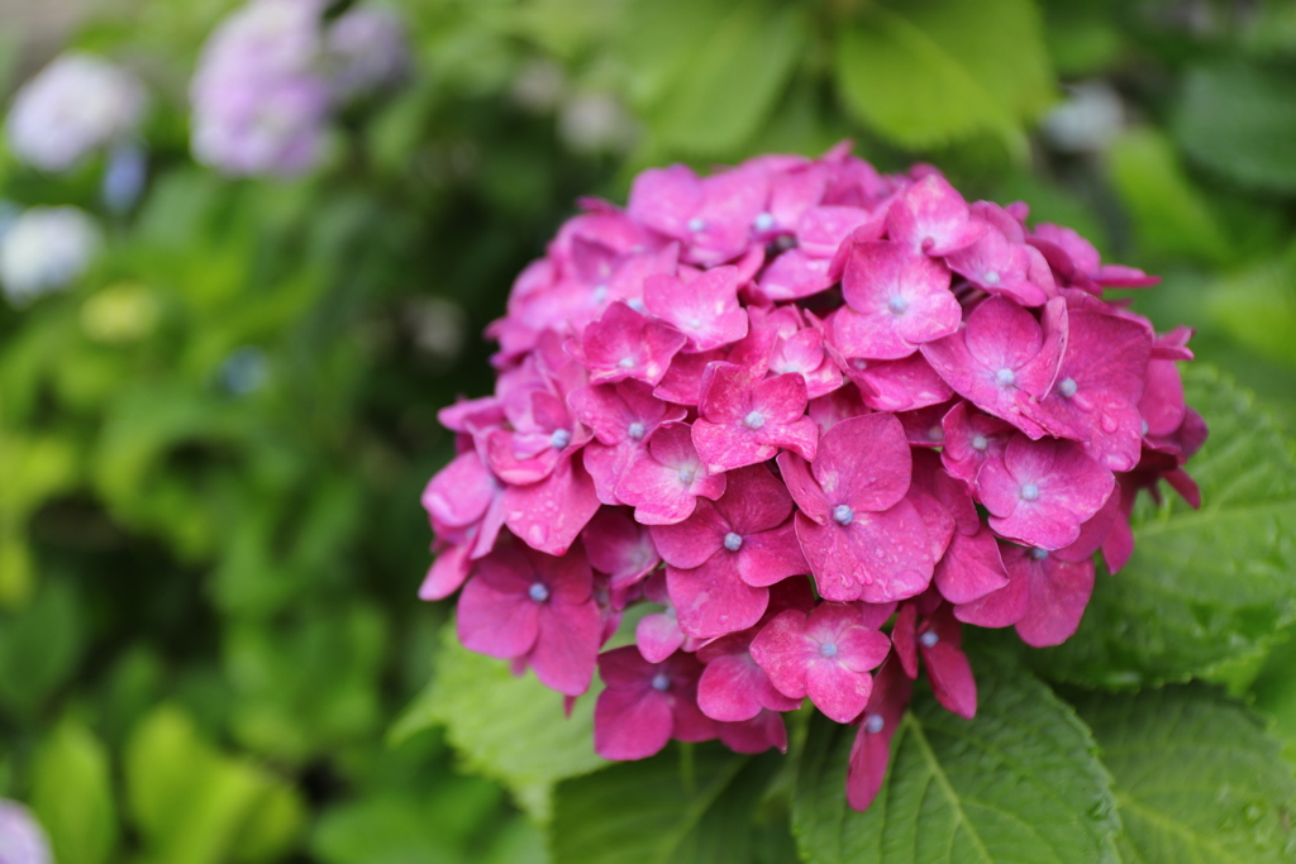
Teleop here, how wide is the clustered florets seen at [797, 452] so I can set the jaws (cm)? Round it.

about 15 cm

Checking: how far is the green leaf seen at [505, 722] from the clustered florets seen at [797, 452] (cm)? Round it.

about 14 cm

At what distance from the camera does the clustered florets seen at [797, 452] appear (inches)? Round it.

about 10 in

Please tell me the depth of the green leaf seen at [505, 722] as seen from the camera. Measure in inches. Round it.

about 14 in

